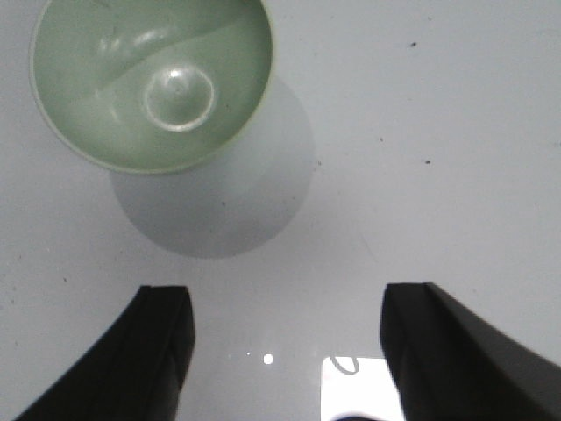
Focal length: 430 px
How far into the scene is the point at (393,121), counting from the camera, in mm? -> 292 mm
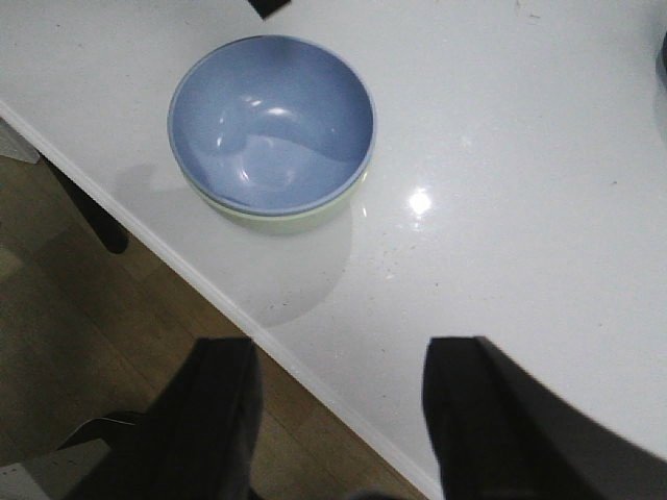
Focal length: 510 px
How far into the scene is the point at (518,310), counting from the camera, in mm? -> 352 mm
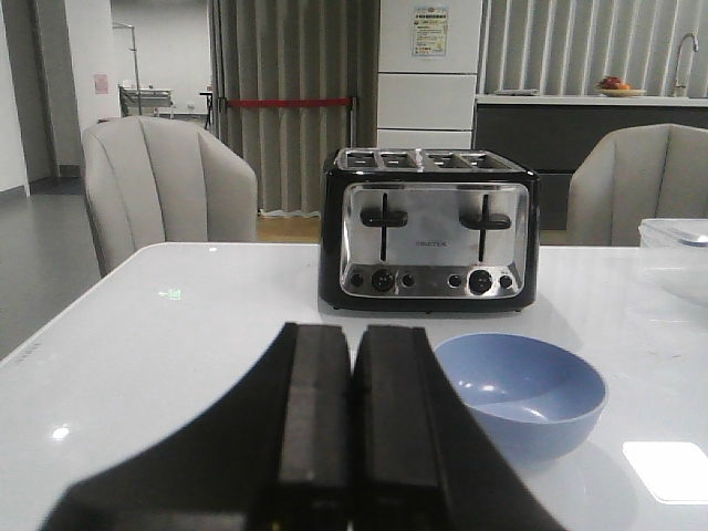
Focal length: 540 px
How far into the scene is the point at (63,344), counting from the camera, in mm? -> 579 mm
